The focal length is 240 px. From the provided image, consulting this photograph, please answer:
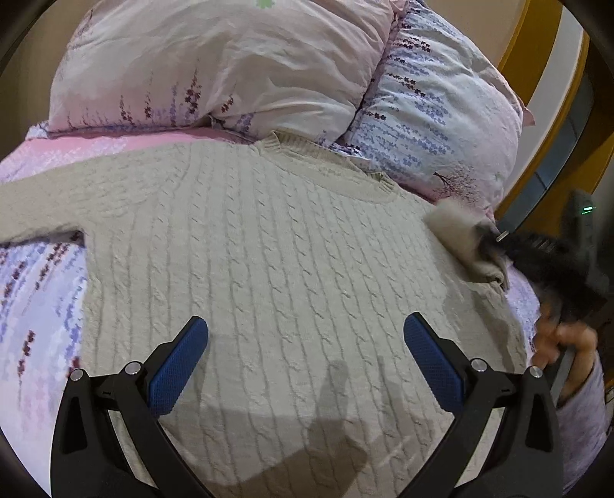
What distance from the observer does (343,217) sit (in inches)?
9.58

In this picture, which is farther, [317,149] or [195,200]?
[317,149]

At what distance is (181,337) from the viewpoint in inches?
3.27

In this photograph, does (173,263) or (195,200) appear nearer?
(173,263)

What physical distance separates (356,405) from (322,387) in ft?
0.082

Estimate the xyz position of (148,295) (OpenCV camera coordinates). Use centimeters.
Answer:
(-9.3, 2.8, 11.5)

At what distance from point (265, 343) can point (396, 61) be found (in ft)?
1.406

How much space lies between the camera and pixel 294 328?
0.459 ft

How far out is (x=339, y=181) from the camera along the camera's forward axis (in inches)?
11.86

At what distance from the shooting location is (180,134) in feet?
0.837

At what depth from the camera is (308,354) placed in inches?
5.16

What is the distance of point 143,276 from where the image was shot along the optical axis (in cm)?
12.1

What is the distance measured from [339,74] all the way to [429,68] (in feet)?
0.561

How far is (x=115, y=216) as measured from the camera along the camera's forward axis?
137mm

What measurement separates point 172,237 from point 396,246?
21.5 centimetres

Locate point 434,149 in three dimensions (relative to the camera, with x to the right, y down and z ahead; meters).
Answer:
(0.213, -0.166, 0.326)

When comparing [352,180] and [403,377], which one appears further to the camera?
[352,180]
